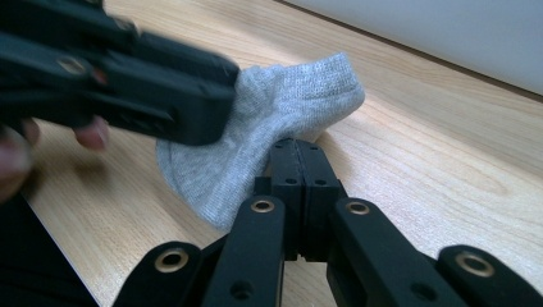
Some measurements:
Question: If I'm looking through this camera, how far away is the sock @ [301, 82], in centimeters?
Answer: 9.2

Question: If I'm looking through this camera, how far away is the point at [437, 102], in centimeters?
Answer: 14.5

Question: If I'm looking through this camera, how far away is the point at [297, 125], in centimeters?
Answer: 9.4

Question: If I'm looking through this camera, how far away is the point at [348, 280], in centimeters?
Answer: 6.4

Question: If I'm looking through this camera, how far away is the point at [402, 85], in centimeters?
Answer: 15.6

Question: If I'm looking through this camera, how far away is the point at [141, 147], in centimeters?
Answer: 15.9

